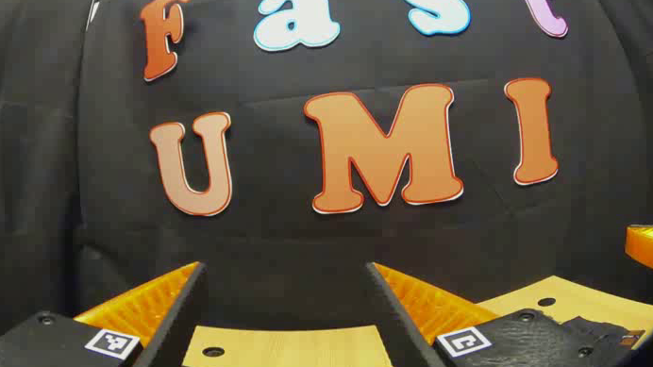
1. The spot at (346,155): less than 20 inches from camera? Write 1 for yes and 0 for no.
0
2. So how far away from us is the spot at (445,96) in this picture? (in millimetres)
645 millimetres
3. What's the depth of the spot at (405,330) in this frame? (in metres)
0.092 metres
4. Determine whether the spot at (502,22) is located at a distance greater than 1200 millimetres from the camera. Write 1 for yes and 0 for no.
0
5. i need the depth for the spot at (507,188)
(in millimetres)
640 millimetres
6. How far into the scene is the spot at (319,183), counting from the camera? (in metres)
0.708 metres
